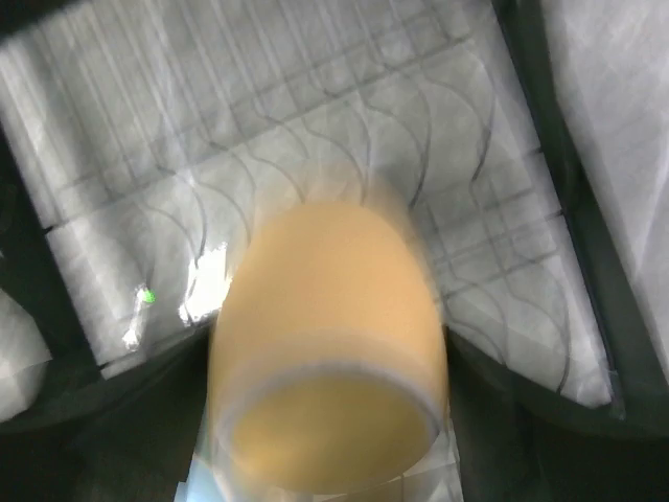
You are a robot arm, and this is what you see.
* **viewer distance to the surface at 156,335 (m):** 0.100
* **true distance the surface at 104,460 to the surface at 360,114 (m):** 0.214
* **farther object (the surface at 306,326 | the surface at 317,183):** surface at 317,183
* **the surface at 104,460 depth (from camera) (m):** 0.078
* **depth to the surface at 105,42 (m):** 0.255
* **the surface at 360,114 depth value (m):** 0.246
